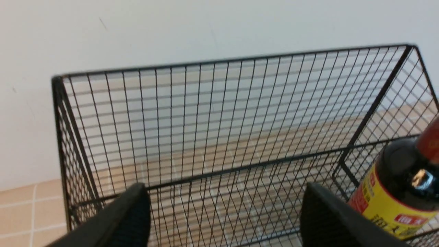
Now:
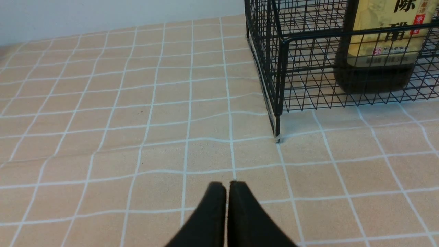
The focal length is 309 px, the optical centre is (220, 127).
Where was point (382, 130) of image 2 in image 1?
out of view
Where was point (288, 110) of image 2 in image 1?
out of view
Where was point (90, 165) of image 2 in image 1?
out of view
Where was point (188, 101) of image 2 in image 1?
out of view
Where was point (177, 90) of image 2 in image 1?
out of view
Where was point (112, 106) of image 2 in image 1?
out of view
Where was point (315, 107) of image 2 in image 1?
out of view
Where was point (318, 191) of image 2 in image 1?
out of view
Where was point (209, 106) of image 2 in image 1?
out of view
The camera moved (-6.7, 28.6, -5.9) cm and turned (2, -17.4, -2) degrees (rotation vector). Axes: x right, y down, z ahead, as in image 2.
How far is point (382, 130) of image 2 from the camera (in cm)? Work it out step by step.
Match in image 1: out of view, so can't triangulate
Depth by eye ~ 32.9 cm
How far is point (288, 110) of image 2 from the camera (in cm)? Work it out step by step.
Match in image 1: out of view, so can't triangulate
Depth by eye ~ 35.8 cm
